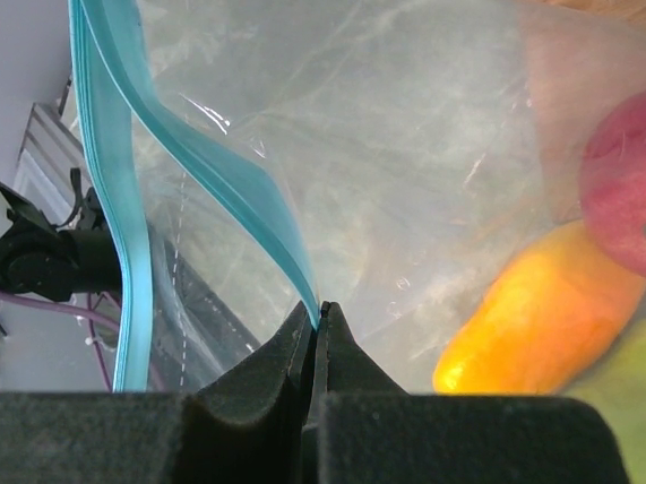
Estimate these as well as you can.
Depth reading at point (318, 271)? 36.9 cm
Give the depth of point (543, 225) relative to the camera. 27.0 cm
what is distance between point (535, 480) and point (293, 141) 37.0 cm
Compared with point (535, 480), is point (293, 141) farther from the camera? Yes
how far away is point (261, 277) from the camera in this shot 40.5 cm
What's the length of the vector from point (261, 277) to point (318, 271)? 5.9 cm
How far off is point (537, 307) from point (543, 225)? 5.8 cm
